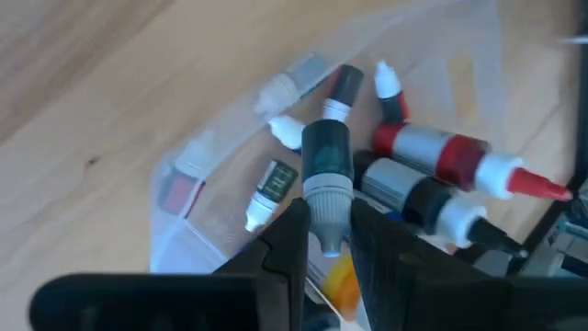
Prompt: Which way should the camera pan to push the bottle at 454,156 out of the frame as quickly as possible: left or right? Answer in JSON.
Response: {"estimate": "left"}

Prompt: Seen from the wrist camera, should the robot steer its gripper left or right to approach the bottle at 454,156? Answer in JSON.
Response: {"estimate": "right"}

